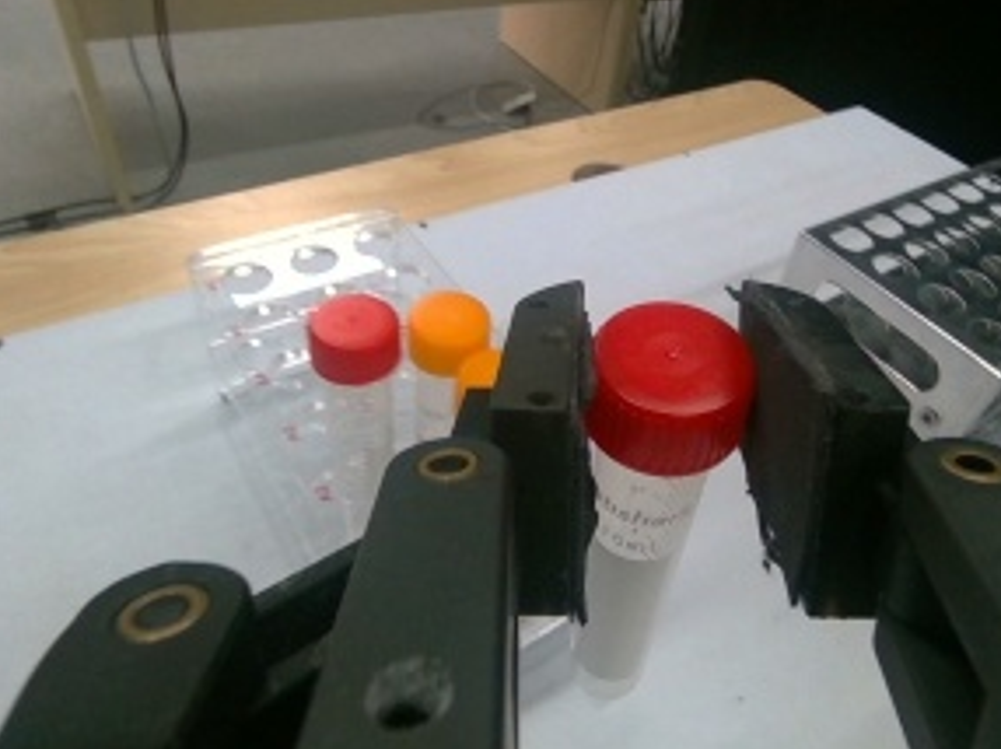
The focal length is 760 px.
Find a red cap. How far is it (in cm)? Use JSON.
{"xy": [673, 365], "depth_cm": 10.1}
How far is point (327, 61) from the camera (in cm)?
212.1
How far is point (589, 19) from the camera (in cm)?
189.6
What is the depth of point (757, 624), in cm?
27.2
